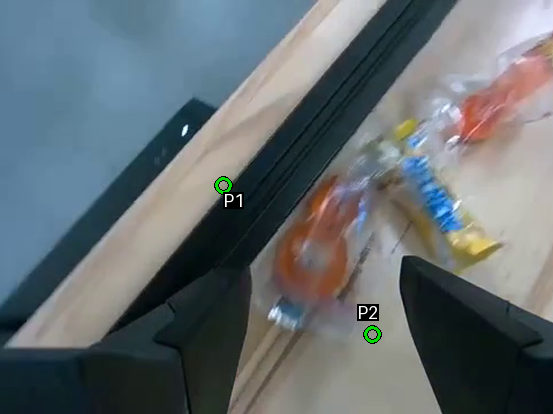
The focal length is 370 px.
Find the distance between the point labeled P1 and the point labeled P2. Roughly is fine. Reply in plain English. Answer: Between the point labeled P1 and the point labeled P2, the distance is 7 centimeters.
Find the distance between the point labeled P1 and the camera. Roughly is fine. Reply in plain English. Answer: The camera sees the point labeled P1 at a depth of 12 centimeters.
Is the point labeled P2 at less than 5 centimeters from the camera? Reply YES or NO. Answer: NO
